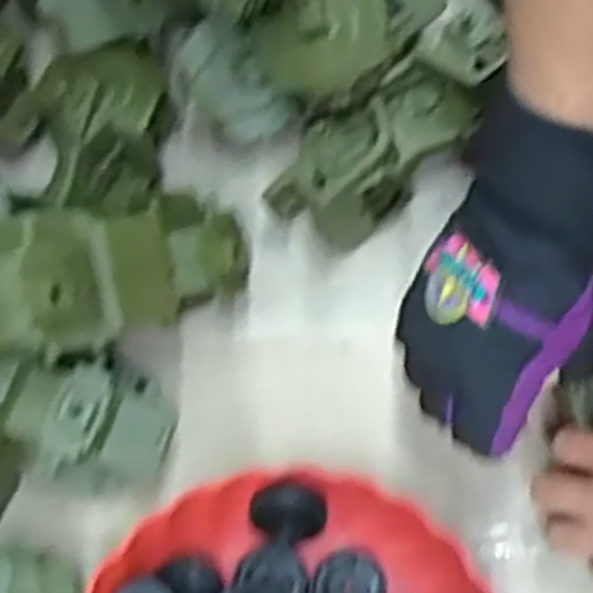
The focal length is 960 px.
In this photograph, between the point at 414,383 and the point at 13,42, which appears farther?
the point at 13,42

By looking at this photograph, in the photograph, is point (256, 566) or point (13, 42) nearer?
point (256, 566)

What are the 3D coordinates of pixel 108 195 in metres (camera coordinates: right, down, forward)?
(-0.114, -0.062, 0.625)

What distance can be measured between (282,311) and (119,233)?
12.7 centimetres

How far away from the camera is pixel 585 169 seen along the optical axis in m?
0.442

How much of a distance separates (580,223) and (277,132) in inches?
9.66

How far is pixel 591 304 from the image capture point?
0.449m

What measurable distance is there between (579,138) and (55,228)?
274 mm

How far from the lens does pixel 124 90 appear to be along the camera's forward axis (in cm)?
62.5

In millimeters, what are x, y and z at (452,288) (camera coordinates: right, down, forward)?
(79, -4, 477)

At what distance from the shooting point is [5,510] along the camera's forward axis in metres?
0.613

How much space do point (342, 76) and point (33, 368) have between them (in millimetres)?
239

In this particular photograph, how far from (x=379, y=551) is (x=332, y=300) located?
0.160 metres

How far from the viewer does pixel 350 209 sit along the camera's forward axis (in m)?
0.577

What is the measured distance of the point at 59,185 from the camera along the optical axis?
60.6cm

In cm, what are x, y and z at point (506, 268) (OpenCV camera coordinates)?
(10.3, -1.4, 46.2)

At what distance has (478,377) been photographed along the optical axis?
0.472m

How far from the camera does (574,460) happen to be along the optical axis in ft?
1.624

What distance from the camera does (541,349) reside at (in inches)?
17.99

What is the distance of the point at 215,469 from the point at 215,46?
25.8cm
